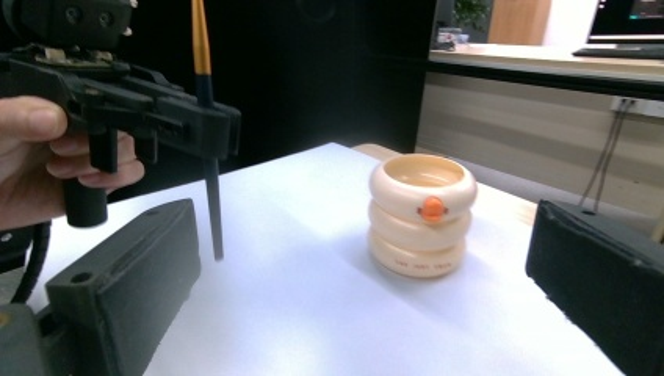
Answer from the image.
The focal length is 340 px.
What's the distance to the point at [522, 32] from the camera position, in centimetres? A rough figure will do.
398cm
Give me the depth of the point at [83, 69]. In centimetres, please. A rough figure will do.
19cm
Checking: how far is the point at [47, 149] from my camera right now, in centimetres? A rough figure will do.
21cm
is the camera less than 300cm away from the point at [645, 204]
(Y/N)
Y
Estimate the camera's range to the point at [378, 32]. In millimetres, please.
1424mm
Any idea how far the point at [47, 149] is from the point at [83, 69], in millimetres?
64mm
